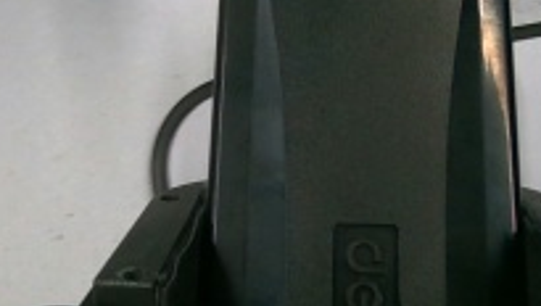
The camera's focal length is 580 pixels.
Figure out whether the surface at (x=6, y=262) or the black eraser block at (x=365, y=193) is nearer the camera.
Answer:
the black eraser block at (x=365, y=193)
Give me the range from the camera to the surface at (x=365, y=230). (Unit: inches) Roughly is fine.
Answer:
3 in
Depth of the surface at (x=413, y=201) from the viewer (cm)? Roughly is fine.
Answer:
8 cm
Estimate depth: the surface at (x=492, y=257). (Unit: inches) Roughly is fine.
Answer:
3 in
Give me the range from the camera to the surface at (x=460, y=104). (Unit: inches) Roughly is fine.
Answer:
3 in
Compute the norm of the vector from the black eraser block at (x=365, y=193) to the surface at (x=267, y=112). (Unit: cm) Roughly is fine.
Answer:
2 cm
